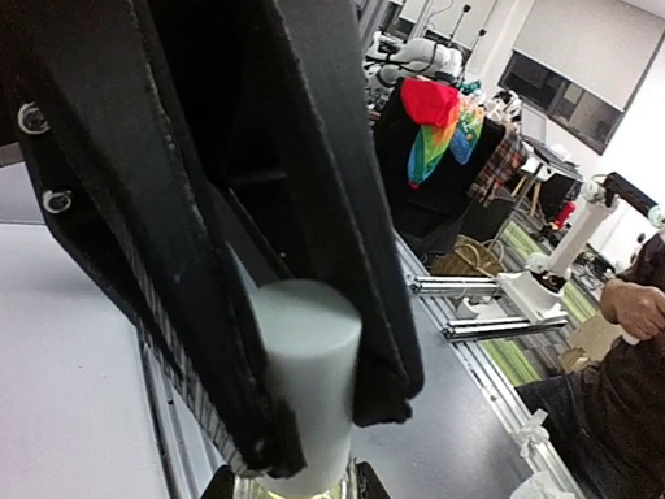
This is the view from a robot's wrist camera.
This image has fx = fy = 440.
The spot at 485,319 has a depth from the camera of 85.8 centimetres.
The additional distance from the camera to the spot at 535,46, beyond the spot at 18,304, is 441.0 centimetres.
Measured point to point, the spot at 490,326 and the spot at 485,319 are 3.5 centimetres apart.
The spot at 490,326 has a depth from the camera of 82.4 centimetres.
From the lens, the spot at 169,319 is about 4.4 centimetres away.
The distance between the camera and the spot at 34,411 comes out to 38.0 centimetres.
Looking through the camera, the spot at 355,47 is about 6.2 centimetres away.
